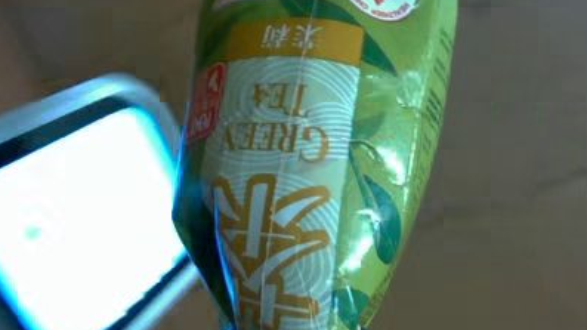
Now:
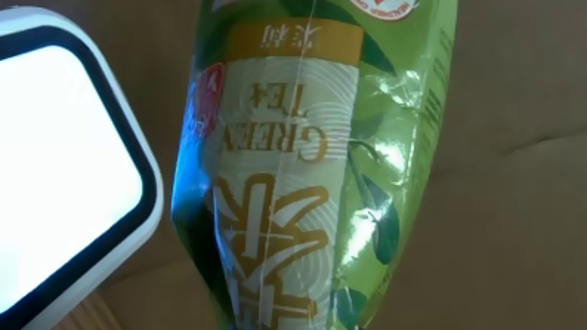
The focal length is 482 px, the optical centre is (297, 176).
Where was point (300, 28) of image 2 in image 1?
moved
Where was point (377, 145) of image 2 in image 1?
moved
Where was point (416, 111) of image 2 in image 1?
moved
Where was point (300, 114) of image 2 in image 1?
moved
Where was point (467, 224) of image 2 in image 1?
[477, 249]
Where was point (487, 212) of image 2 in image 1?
[496, 238]
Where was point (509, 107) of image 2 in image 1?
[514, 141]
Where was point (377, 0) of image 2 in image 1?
moved
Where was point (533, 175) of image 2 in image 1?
[539, 204]
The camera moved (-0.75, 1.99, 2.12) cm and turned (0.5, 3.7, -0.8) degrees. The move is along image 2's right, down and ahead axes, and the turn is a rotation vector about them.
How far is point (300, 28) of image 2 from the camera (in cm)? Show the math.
In image 1: it moved, so can't triangulate
Depth ≈ 9.1 cm
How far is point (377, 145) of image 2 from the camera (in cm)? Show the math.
In image 1: it moved, so can't triangulate
Depth ≈ 8.9 cm
